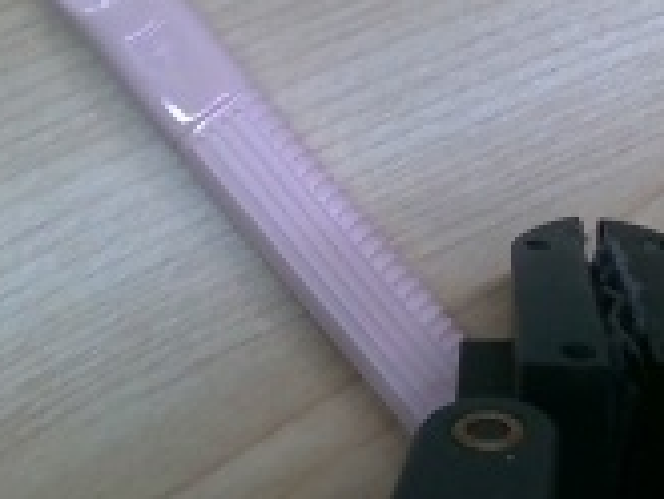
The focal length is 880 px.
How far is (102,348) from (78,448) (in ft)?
0.040

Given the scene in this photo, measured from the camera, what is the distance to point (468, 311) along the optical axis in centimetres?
10.9

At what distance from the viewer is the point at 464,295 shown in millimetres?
110

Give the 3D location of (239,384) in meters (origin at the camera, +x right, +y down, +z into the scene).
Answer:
(-0.011, 0.016, 0.109)

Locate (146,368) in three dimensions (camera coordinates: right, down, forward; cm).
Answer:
(-2.1, 1.4, 11.0)

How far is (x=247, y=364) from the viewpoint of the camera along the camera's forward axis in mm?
110

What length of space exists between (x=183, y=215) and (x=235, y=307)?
13 millimetres

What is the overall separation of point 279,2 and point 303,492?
61 millimetres

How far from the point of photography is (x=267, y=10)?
11.4 cm

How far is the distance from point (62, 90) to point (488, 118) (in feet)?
0.171

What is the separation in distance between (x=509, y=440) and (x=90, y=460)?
58 mm

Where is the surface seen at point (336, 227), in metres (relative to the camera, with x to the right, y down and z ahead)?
(0.001, -0.003, 0.110)

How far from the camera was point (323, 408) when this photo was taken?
4.27 inches

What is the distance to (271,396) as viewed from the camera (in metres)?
0.109

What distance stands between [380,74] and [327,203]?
0.018 m

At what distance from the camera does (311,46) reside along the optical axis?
114mm

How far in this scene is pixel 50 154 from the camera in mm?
113

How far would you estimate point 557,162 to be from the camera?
11.1 centimetres
